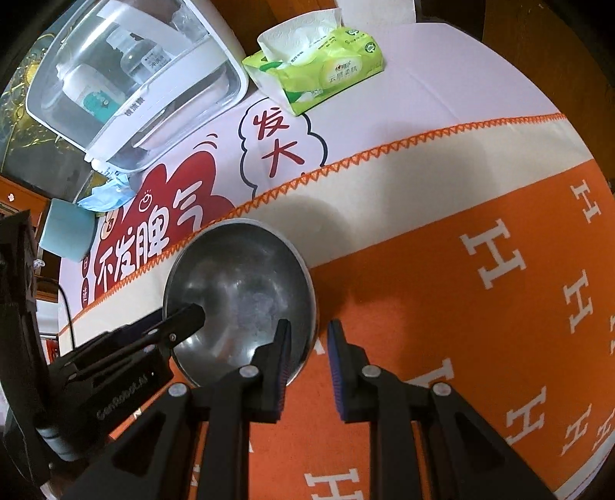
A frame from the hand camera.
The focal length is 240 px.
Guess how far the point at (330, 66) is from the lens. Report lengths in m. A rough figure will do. roughly 0.17 m
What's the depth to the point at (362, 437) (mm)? roughly 137 mm
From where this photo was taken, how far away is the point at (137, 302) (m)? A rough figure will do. roughly 0.23 m
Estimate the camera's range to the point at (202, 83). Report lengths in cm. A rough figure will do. roughly 20 cm
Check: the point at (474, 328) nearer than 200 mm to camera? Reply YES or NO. YES
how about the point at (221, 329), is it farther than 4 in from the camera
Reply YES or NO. YES
